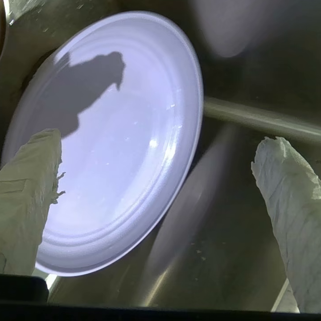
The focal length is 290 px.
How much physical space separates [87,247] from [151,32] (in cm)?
18.1

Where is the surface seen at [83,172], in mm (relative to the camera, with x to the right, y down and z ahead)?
(-66, 10, 240)

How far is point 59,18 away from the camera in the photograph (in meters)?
0.220

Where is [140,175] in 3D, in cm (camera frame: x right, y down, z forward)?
(-2.1, 1.4, 28.6)

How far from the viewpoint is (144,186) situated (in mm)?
292

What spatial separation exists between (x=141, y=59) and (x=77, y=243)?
0.529 feet

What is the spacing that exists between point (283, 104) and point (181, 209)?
0.481 ft

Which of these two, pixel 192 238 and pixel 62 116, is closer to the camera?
pixel 62 116

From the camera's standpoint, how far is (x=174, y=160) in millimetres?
297

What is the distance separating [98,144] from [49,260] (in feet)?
0.330

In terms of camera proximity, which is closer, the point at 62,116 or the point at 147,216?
the point at 62,116

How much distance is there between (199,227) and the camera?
32.2cm

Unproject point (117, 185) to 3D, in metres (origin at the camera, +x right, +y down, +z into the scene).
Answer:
(-0.041, 0.024, 0.271)

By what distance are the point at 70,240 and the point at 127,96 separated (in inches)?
5.19

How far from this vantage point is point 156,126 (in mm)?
281

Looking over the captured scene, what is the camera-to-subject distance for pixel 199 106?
281mm

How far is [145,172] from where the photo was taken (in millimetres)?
290

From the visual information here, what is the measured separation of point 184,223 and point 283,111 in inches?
5.97

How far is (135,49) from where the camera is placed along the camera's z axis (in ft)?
0.720

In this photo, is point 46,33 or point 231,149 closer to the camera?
point 46,33

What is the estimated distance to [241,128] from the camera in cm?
31.5
